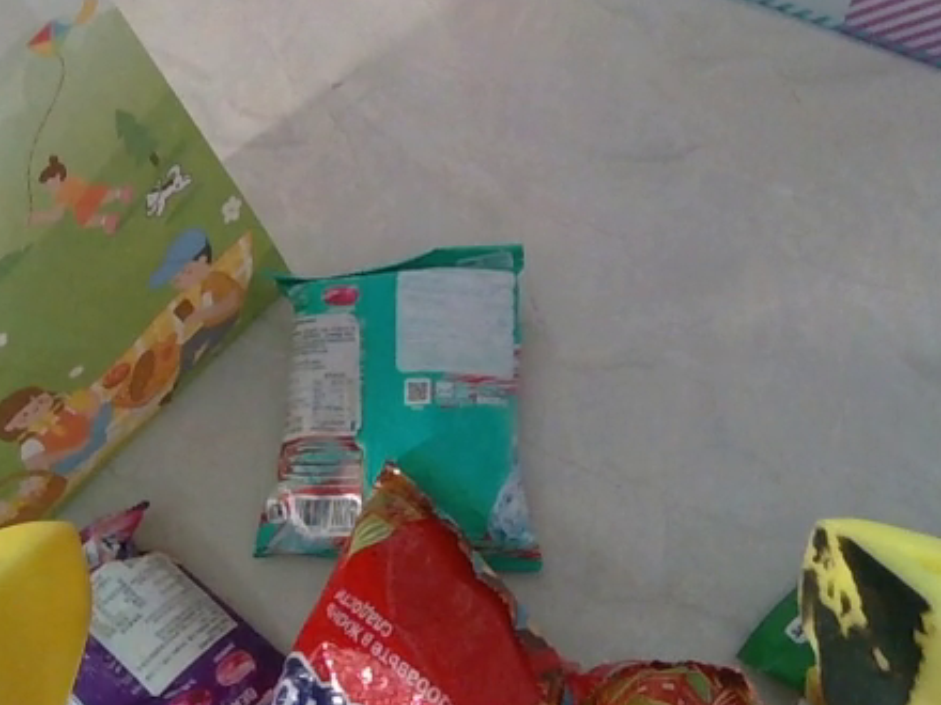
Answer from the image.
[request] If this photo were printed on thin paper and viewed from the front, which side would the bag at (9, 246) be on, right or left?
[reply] Left.
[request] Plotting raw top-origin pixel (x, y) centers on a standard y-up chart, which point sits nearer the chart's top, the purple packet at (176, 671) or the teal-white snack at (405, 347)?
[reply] The purple packet.
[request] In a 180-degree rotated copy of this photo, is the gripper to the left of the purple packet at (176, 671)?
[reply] Yes.
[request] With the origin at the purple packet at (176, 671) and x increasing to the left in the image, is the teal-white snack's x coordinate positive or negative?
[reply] Negative.
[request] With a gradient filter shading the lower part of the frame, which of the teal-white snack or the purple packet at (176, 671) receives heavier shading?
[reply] The purple packet.
